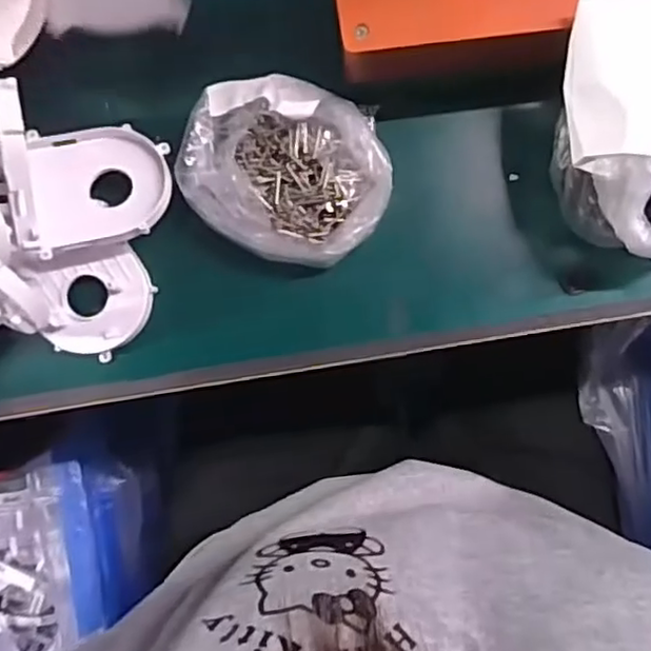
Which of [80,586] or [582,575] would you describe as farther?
[80,586]

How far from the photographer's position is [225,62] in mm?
417

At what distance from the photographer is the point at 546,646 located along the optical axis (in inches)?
10.99

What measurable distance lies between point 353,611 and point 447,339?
17.0 cm

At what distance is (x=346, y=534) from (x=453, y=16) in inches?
10.41

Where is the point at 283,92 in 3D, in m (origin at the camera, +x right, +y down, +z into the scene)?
(-0.021, -0.129, 0.370)

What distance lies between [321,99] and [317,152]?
29mm

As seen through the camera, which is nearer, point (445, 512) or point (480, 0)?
point (480, 0)

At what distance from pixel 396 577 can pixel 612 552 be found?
111 millimetres

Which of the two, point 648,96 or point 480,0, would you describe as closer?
point 648,96

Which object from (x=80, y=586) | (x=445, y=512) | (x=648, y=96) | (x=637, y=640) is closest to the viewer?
(x=637, y=640)

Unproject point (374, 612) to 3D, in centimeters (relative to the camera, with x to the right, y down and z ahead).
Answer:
(2.2, 11.8, 28.0)

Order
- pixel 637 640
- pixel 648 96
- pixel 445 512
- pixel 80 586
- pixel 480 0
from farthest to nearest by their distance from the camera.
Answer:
pixel 80 586, pixel 445 512, pixel 480 0, pixel 648 96, pixel 637 640

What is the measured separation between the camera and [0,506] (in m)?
0.597

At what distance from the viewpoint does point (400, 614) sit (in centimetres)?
28.5

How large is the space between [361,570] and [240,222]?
0.644 ft

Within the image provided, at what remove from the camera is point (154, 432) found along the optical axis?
601 mm

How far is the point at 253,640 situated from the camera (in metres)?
0.257

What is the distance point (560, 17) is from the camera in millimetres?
318

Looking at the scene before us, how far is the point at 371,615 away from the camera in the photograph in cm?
27.8

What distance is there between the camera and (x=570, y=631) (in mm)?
279

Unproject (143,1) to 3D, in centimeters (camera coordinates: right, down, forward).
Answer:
(-9.8, -18.0, 38.0)

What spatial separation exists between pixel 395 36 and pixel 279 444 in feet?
1.189
